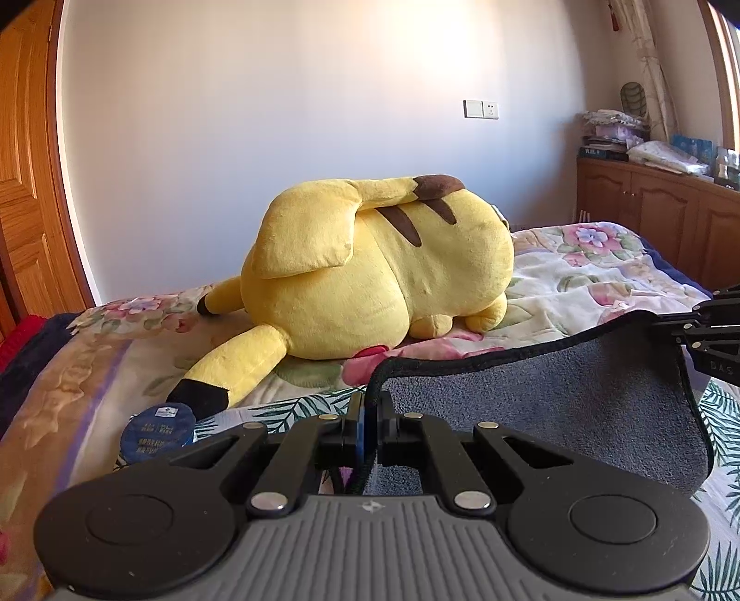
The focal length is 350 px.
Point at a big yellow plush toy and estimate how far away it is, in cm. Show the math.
Position in the image: (370, 277)
Edge pixels: (300, 183), (351, 356)
Apparent size = sqrt((351 - 300)**2 + (356 - 183)**2) = 180 px
Real size ~ 22.2 cm
Depth = focal length * real size / apparent size = 350 * 22.2 / 180 = 43.2 cm
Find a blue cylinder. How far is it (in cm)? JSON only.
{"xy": [159, 430], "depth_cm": 21.4}
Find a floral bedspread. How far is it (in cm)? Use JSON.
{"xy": [578, 286], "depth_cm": 56.8}
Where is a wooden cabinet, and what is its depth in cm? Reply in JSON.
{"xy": [661, 217], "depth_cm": 99.6}
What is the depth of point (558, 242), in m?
0.738
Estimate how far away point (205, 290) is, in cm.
64.9
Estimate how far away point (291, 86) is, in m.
1.098
